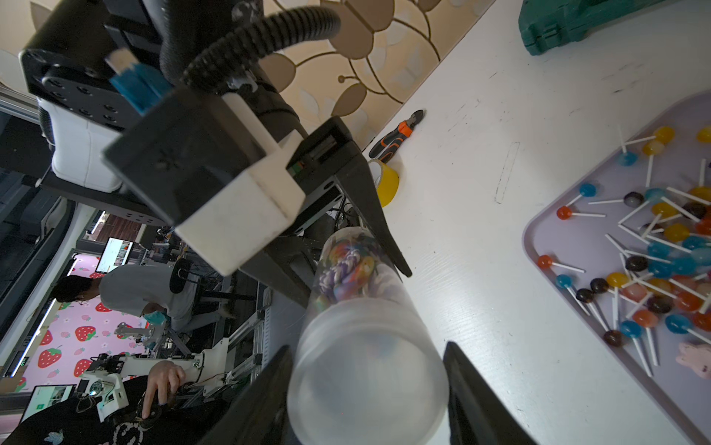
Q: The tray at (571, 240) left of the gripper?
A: No.
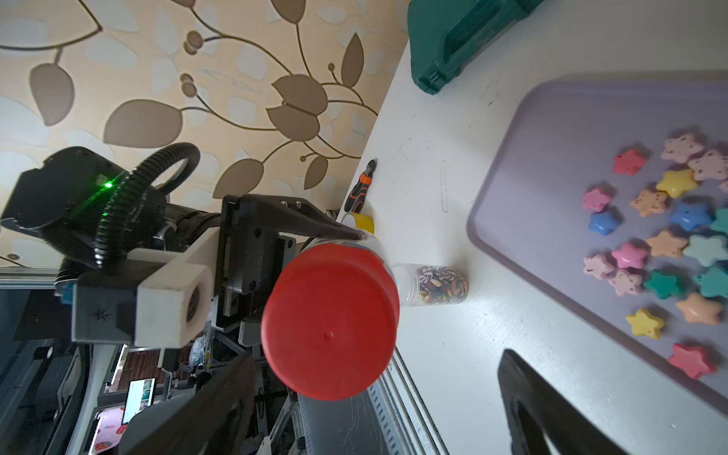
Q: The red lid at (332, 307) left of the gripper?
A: Yes.
